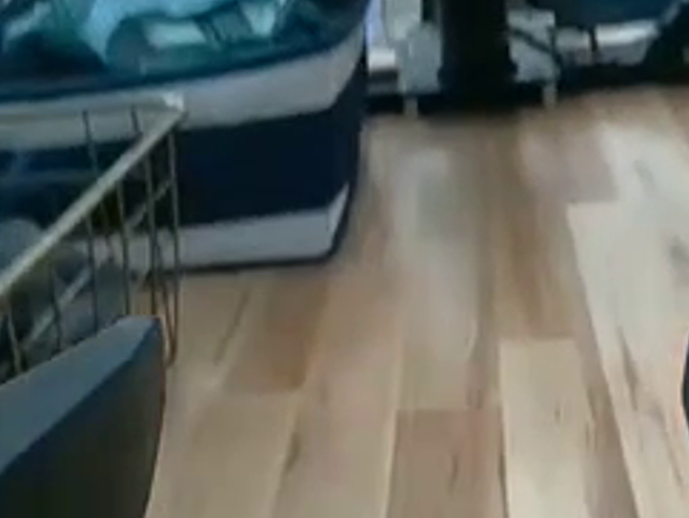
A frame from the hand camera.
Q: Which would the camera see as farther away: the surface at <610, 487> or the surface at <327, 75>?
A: The surface at <327, 75>.
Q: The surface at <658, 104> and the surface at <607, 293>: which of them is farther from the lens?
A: The surface at <658, 104>.
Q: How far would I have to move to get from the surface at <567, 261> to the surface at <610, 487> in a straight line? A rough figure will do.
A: 17 cm.
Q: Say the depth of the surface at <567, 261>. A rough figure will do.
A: 49 cm.
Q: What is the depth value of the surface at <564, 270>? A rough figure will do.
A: 48 cm.
